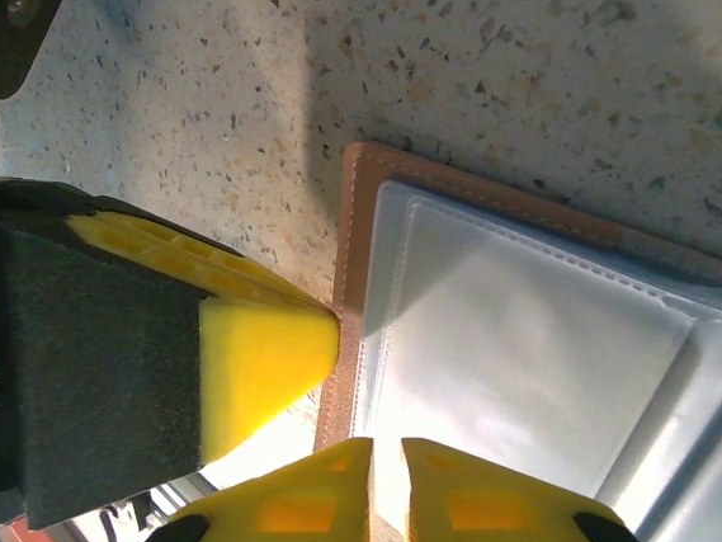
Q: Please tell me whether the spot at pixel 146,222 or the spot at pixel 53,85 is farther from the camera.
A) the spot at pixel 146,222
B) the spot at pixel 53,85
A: B
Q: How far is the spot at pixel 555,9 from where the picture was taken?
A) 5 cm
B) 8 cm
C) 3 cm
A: B
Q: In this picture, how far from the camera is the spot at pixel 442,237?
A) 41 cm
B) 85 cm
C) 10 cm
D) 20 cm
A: C
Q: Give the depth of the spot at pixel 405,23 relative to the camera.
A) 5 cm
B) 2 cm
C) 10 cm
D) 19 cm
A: C
